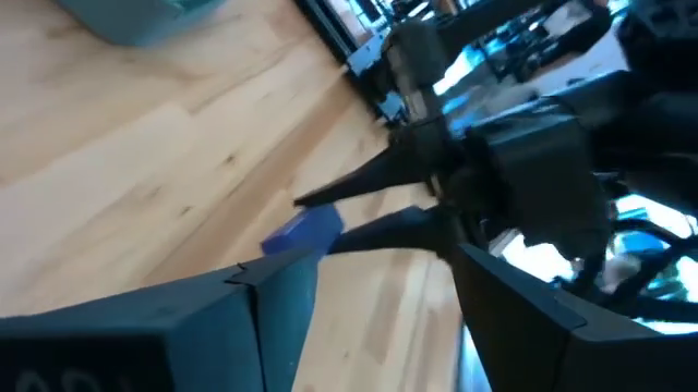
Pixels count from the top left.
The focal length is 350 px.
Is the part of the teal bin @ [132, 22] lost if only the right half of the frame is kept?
Yes
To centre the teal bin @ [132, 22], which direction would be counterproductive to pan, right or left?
Right
